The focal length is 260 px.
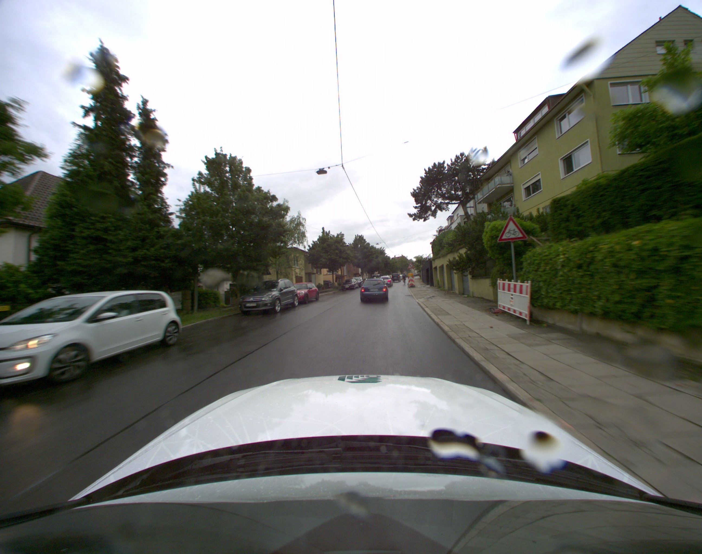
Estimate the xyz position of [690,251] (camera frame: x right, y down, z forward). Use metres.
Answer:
(4.36, -0.30, 3.42)

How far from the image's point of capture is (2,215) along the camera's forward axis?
208 inches

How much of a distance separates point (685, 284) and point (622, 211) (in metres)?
2.57

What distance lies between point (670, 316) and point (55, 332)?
932cm

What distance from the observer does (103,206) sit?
38.6 feet

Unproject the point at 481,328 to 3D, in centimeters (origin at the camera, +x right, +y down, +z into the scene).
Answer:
(313, 131, 653)

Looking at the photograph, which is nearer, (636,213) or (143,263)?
(636,213)

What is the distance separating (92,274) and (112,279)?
2.17 ft

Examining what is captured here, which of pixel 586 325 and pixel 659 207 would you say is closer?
pixel 659 207

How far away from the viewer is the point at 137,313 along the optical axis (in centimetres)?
578

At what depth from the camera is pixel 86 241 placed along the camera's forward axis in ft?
36.8

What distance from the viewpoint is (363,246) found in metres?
57.3

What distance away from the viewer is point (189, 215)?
41.5ft

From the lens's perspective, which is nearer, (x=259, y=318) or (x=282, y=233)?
(x=259, y=318)

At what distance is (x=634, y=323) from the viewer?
436cm

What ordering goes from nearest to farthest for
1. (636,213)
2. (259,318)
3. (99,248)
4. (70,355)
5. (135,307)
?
1. (70,355)
2. (636,213)
3. (135,307)
4. (259,318)
5. (99,248)

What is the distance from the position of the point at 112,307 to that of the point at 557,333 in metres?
9.35

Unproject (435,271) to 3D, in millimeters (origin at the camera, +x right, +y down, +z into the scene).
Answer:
(8903, -460, 29211)

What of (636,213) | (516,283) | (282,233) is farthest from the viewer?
(282,233)

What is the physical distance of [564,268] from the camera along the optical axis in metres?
5.73

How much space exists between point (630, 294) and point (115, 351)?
936 centimetres

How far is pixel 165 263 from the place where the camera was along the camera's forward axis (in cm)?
1232

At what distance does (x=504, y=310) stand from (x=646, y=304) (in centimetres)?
437
